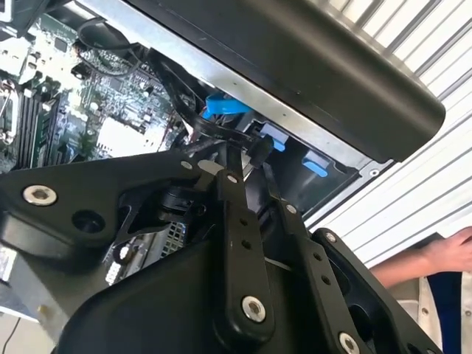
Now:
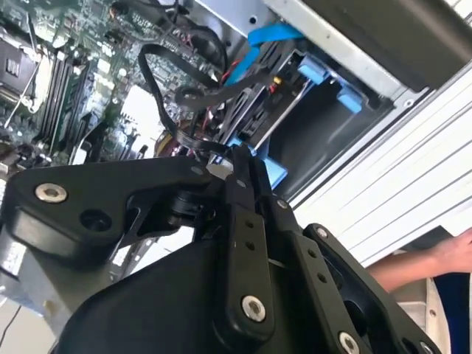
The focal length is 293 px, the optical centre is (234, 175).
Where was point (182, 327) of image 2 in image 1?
on the gripper
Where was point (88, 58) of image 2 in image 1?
[58, 91]
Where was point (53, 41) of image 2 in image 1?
[20, 76]
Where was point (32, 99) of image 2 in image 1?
[5, 132]
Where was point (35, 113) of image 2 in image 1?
[10, 145]
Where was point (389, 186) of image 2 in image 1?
[375, 203]
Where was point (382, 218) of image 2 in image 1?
[370, 232]
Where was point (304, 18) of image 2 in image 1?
[257, 97]
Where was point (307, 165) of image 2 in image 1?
hidden
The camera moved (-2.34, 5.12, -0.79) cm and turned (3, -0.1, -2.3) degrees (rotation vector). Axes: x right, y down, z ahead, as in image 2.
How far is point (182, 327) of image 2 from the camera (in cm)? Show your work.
Match in image 1: it moves with the camera, so can't triangulate
Estimated depth ≈ 6.2 cm
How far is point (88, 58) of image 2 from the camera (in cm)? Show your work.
Match in image 1: (58, 91)
Lens distortion: small
Corrected for the turn = (58, 91) rotated by (-3, 0.1, 2.3) degrees = (64, 101)
Disparity in y = 101 − 58 = 43 px
Pixels from centre = 101 − 175 = -74 px
Depth = (focal length × move down − pixels from centre × move ahead) ÷ disparity = (293 × 5.12 − (-74) × (-0.79)) ÷ 43 = (1500.16 − 58.46) ÷ 43 = 1441.7 ÷ 43 = 33.5 cm
